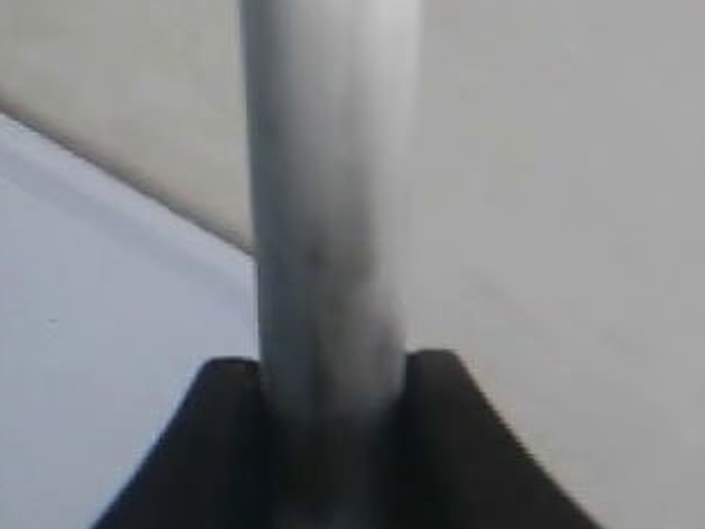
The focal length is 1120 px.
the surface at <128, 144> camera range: 313 mm
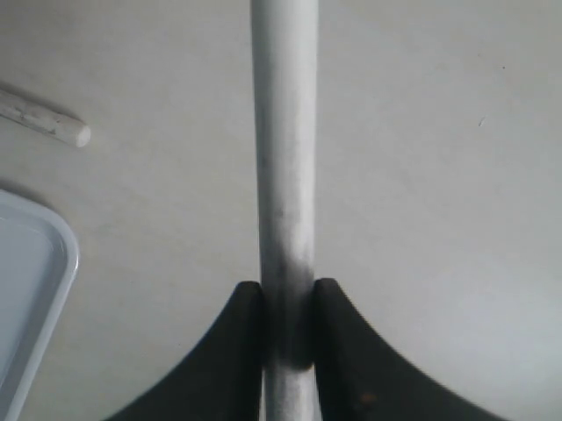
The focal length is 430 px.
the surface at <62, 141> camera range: 257 mm
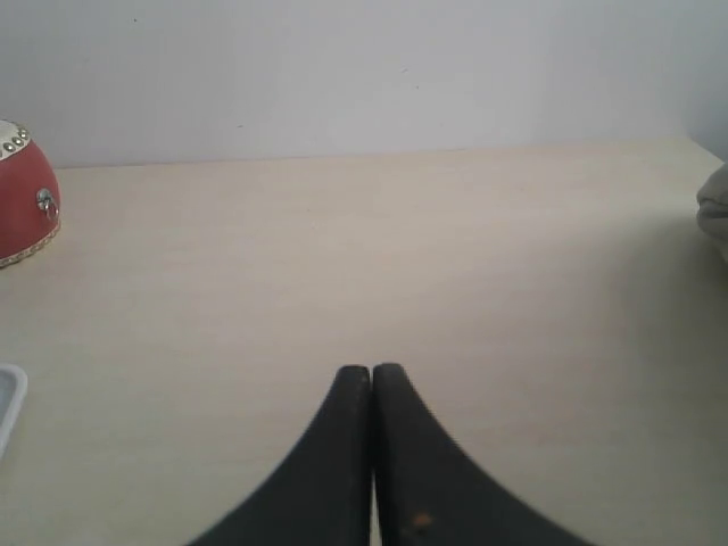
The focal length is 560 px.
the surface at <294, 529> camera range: 64 mm
